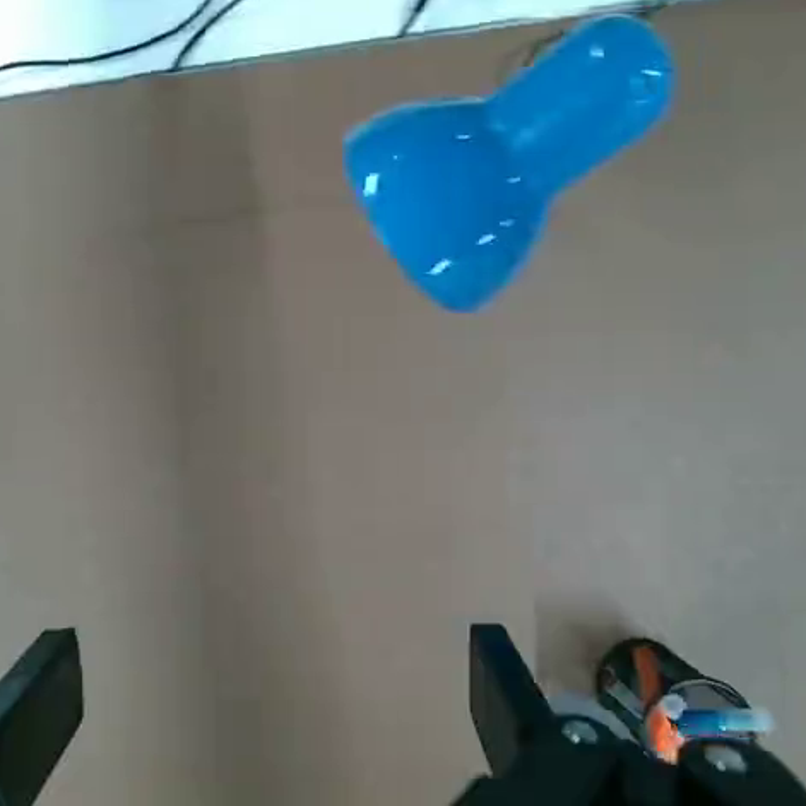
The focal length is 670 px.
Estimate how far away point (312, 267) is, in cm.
60.7
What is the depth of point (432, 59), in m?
0.606
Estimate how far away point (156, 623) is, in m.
0.607
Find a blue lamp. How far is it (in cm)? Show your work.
Pixel: (457, 180)
Opposite edges: (380, 235), (669, 91)
Size in pixels = sqrt((669 - 380)**2 + (235 - 91)**2) = 323 px
True size ~ 13.0 cm
Distance = focal length * true size / size in pixels = 670 * 13.0 / 323 = 27.0 cm
